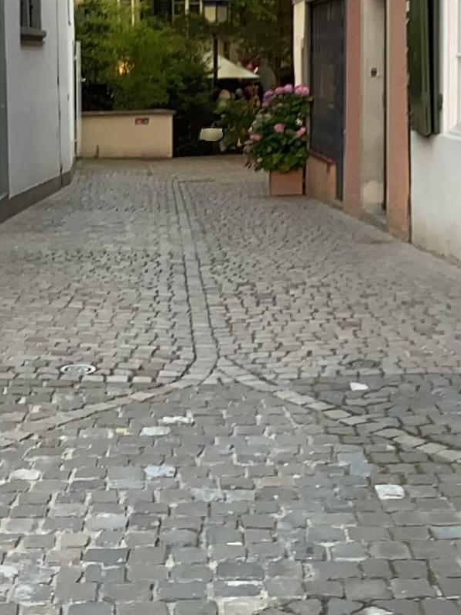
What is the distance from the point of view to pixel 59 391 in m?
4.71

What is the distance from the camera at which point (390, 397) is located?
15.1 ft

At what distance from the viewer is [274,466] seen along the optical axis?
3.84 metres

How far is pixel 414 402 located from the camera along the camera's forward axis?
178 inches

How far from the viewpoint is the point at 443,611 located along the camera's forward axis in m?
2.83

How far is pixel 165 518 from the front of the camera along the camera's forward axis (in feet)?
11.2
